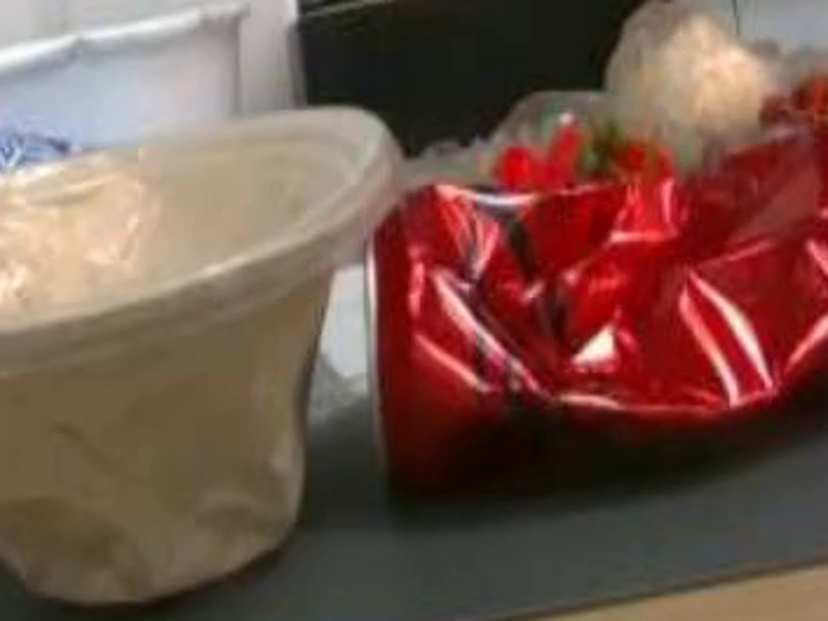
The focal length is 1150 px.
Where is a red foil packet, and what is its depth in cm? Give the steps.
Location: (646, 308)
Edges: (620, 182), (663, 436)
Size in the image = sqrt((663 - 620)**2 + (436 - 182)**2) = 258 px
True size ~ 6.4 cm
Depth = focal length * true size / size in the image = 1150 * 6.4 / 258 = 28.5 cm
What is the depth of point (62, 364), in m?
0.188
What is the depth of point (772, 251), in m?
0.267
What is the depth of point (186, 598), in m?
0.253
